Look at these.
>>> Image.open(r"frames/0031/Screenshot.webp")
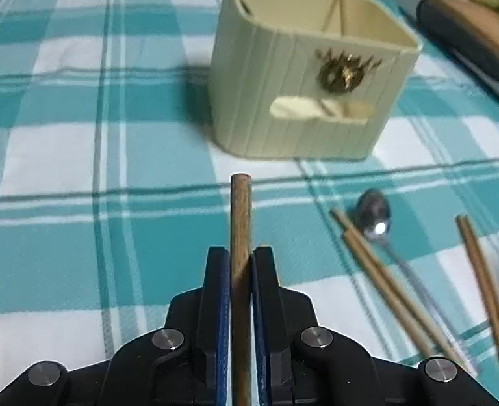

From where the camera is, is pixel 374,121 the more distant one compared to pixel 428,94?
no
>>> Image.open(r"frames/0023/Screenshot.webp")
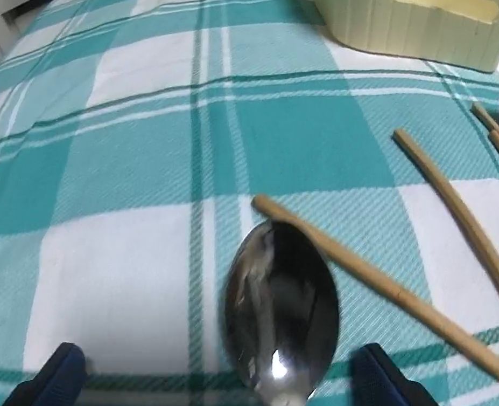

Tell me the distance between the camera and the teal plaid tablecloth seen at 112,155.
~17cm
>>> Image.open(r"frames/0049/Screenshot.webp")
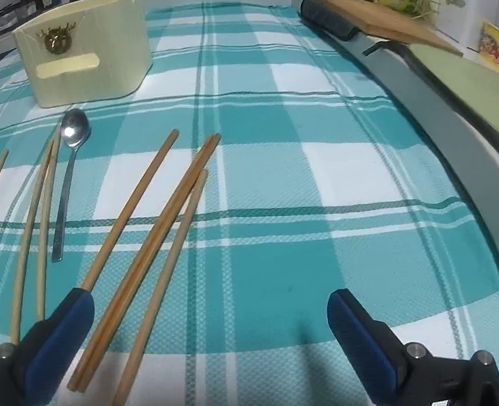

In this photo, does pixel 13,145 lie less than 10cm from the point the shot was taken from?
no
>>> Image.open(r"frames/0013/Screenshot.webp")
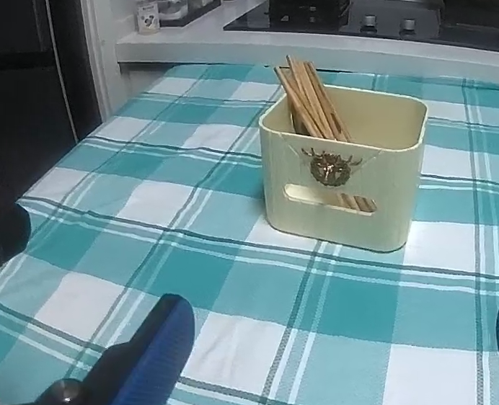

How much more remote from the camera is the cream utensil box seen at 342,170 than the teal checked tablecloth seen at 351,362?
~6cm
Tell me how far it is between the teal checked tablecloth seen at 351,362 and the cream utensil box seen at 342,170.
~17cm
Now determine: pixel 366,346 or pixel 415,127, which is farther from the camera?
pixel 415,127
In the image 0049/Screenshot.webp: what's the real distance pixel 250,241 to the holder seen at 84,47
~28cm
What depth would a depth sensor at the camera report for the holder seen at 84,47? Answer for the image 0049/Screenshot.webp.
~25cm
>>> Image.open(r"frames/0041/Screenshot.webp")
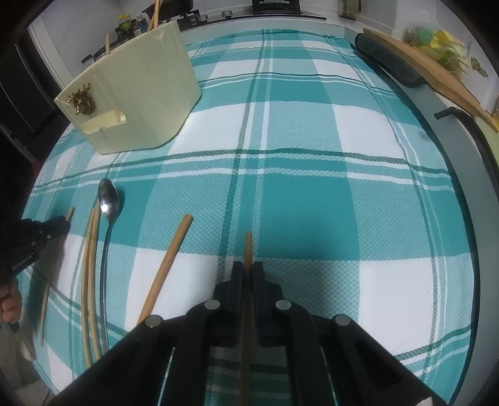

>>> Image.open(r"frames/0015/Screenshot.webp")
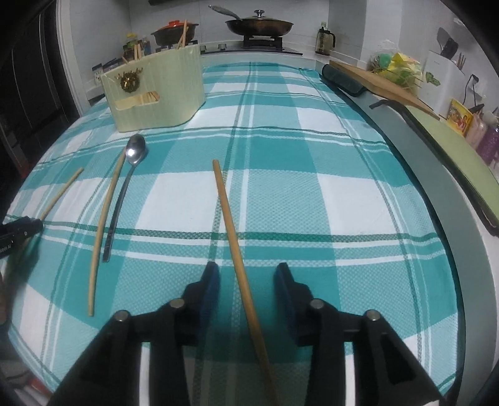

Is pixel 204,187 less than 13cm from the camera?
no
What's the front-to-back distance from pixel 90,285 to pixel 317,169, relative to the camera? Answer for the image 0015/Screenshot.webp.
~8cm
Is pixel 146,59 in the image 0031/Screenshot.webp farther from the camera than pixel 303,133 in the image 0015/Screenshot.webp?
yes
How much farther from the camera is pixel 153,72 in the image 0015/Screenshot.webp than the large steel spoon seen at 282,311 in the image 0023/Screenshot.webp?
9cm
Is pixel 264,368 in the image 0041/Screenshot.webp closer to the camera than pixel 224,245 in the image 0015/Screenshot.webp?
yes
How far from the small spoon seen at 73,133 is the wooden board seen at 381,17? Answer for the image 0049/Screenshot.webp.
~52cm
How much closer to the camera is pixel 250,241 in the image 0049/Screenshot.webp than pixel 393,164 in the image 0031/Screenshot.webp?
20cm
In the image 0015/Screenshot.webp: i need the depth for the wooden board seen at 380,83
~26cm
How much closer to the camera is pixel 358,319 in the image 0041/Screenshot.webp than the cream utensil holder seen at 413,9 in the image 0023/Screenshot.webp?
9cm
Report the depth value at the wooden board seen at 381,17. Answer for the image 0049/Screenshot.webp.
~39cm
